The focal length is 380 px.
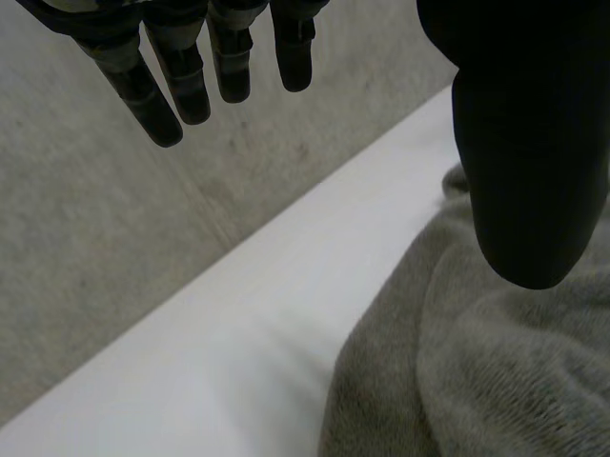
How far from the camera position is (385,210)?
0.521 metres

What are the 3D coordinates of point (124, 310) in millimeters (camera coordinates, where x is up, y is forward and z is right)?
(-125, 587, -286)

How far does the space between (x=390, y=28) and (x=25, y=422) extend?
0.919m

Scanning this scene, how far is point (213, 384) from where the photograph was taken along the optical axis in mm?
400

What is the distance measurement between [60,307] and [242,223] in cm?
30.4

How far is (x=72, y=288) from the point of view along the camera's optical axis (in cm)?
54.5

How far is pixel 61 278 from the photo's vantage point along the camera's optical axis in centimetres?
53.5

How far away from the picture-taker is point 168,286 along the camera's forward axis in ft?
2.024

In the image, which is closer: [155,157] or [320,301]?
[320,301]

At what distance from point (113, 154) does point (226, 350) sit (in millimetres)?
333

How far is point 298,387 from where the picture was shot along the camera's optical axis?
33.9cm

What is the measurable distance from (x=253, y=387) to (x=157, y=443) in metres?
0.107

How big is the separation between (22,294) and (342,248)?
44.7 cm

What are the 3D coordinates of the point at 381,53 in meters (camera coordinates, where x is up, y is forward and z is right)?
(0.366, 0.765, 0.156)

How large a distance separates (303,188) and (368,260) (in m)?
0.309

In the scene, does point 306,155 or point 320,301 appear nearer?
point 320,301

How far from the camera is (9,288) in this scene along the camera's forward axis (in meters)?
0.505

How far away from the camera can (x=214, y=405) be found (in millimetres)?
374

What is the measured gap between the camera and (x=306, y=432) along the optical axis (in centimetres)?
29.7

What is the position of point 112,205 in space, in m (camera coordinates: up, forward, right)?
(0.040, 0.555, -0.288)

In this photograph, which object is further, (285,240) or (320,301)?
(285,240)
